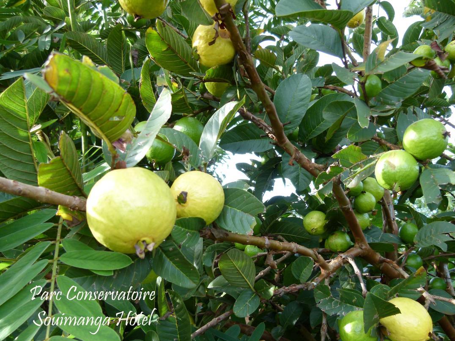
> Tell me which of the guava fruit at column 131, row 210 and the twig at column 211, row 323 sits nearer to the lens.
The guava fruit is closer to the camera.
> Pick the nearer of the green leaf at column 95, row 105 and the brown branch at column 264, row 244.
The green leaf, it seems.
> So how far is the green leaf at column 95, row 105 from the guava fruit at column 131, row 210? (Unit: centimeters)
They're about 8.0 centimeters apart.
> how far away is the surface at column 372, row 99 from the camera in this shot
(Unit: centimeters)
Somewhere near 49.8 centimeters.
